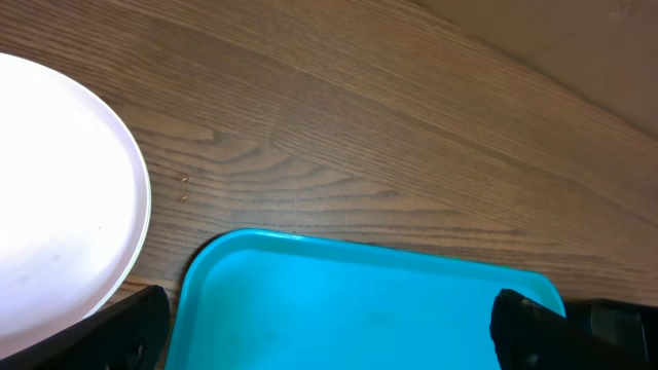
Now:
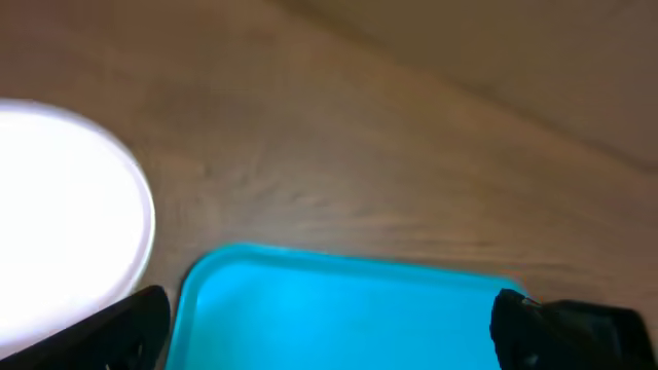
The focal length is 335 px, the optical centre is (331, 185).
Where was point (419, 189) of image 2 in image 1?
[451, 169]
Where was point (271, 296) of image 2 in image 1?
[285, 285]
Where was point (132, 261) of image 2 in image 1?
[125, 243]
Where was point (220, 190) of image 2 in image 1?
[229, 162]
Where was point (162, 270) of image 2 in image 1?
[162, 253]
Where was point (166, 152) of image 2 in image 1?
[166, 114]
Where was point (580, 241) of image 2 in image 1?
[614, 231]
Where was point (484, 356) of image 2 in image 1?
hidden
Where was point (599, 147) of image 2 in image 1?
[644, 129]
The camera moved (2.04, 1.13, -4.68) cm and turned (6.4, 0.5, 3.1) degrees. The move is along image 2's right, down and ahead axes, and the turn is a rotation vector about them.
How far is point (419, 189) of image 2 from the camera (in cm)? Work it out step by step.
Same point in image 1: (451, 169)
Lens distortion: small
Without the rotation = (451, 169) rotated by (-6.4, -0.5, -3.1) degrees = (448, 200)
Shift in x = 448 - 419 = 29 px
Pixels from centre = 448 - 331 = 117 px
Depth = (focal length · move right - pixels from centre · move ahead) / shift = (335 · 2.04 - 117 · (-4.68)) / 29 = (683.4 - (-547.56)) / 29 = 1230.96 / 29 = 42.4 cm
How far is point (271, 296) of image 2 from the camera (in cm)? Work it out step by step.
Same point in image 1: (285, 285)
Lens distortion: small
Without the rotation = (285, 285) rotated by (-6.4, -0.5, -3.1) degrees = (287, 330)
Shift in y = 330 - 296 = 34 px
Pixels from centre = 330 - 185 = 145 px
Depth = (focal length · move down - pixels from centre · move ahead) / shift = (335 · 1.13 - 145 · (-4.68)) / 34 = (378.55 - (-678.6)) / 34 = 1057.15 / 34 = 31.1 cm
